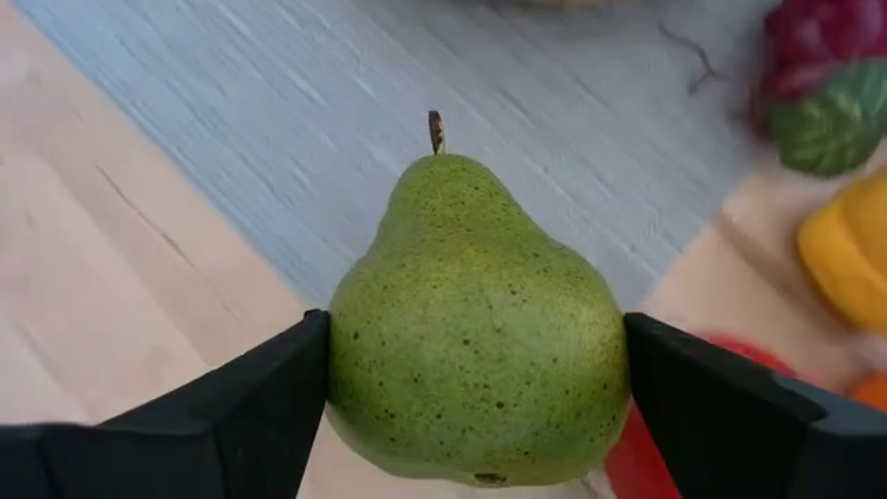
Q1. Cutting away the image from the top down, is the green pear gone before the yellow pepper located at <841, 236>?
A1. no

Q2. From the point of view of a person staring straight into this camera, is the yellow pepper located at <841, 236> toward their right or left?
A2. left

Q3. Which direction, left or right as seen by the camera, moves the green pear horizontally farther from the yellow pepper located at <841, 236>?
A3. left

